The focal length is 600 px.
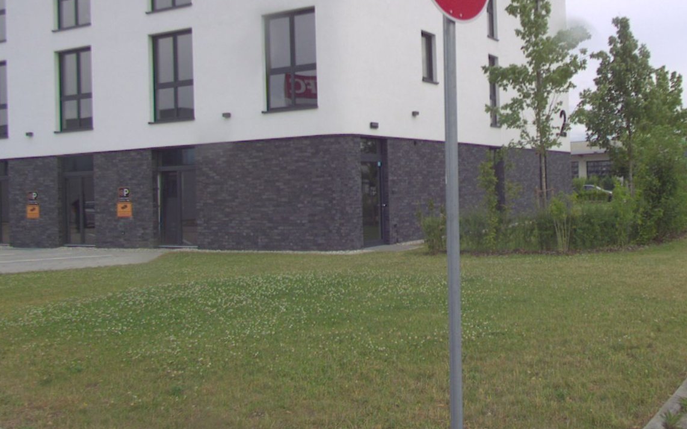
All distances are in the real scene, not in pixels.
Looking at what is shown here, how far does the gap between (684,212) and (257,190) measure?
10.7 meters

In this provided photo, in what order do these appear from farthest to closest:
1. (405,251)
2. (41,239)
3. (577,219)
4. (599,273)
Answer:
1. (41,239)
2. (405,251)
3. (577,219)
4. (599,273)

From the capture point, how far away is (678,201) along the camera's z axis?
12.9m

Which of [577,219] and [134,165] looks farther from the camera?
[134,165]

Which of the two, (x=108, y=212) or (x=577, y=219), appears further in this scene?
(x=108, y=212)

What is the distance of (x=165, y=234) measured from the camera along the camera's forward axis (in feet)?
61.2

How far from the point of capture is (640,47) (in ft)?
59.2

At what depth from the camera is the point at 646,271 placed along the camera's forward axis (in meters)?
8.66

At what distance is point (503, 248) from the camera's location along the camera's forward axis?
1257 cm

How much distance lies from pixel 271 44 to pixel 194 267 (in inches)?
254

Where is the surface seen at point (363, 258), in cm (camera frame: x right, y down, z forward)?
(47, 95, 1357)

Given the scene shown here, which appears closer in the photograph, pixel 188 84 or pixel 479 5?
pixel 479 5

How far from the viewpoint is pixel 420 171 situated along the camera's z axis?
1757cm

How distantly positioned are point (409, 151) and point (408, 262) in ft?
19.2

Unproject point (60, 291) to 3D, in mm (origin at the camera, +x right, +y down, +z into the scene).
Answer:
(-4725, 1240, 10971)

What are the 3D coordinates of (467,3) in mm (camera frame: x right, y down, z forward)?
(580, -962, 2706)

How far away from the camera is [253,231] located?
54.0ft

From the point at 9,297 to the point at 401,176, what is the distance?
31.4 feet

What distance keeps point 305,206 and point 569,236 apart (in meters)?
6.75

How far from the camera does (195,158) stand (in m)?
17.4

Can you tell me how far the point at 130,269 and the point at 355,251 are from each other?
5115mm

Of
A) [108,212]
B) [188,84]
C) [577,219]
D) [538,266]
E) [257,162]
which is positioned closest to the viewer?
[538,266]

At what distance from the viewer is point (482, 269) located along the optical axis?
997cm
